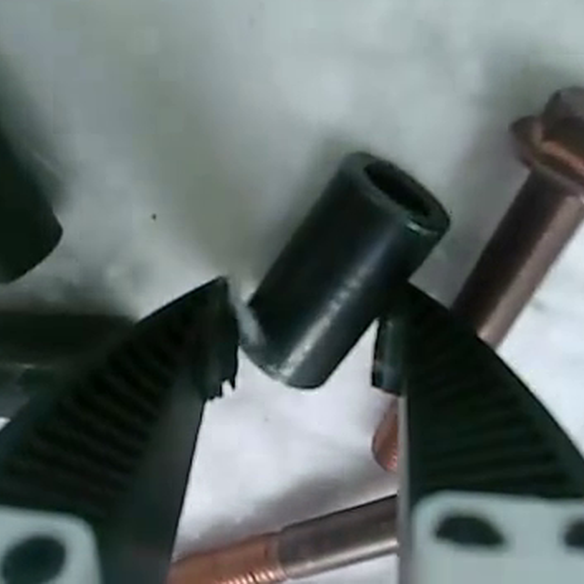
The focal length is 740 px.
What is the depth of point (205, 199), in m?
0.127
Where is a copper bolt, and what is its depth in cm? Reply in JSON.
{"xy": [550, 212], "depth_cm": 11.6}
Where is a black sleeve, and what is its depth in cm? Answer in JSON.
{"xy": [343, 267], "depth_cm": 12.0}
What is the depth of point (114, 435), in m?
0.095
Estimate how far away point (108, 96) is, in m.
0.119
